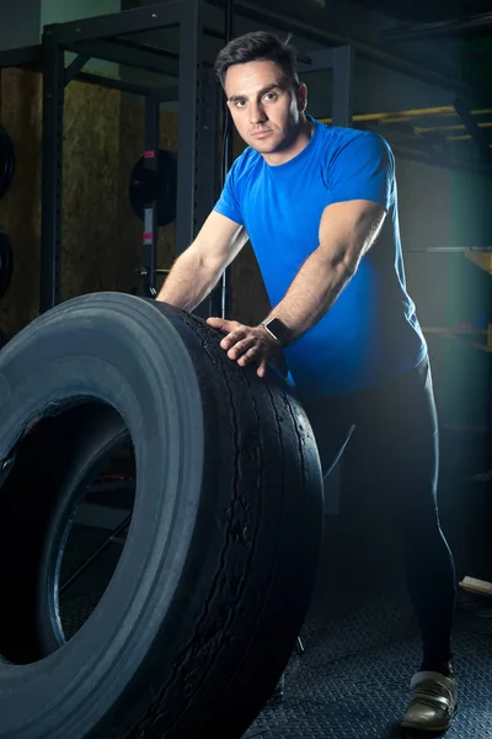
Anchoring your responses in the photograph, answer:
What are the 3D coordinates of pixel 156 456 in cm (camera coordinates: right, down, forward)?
(-13, 12, 133)

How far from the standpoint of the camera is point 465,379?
7.00 metres

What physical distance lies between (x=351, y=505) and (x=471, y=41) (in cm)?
407

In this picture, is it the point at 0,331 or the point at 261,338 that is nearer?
the point at 261,338

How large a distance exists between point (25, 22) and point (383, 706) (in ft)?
14.1

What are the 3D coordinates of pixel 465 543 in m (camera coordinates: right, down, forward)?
(0.84, 0.67, 3.61)

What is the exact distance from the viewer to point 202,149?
3312 mm

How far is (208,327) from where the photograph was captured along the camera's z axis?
1.47 metres

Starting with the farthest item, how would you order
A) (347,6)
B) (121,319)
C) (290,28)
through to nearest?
(347,6) > (290,28) > (121,319)

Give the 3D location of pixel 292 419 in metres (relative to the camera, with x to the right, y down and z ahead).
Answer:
(0.07, 0.07, 1.41)

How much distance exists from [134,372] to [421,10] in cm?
553

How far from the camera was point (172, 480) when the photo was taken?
1280 mm

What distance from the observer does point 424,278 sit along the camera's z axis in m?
7.98

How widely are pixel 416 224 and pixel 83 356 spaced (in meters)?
6.74

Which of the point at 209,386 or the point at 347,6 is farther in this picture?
the point at 347,6

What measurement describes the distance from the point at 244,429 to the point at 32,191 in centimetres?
356

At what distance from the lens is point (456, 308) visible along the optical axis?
290 inches

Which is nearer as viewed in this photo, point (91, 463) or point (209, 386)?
point (209, 386)

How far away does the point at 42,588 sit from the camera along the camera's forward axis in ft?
6.00

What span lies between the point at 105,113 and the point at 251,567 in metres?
4.11

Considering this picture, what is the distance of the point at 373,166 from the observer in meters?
1.65

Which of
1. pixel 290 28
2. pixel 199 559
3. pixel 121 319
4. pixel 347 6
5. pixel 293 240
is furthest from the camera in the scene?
pixel 347 6

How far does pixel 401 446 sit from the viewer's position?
1.86 meters
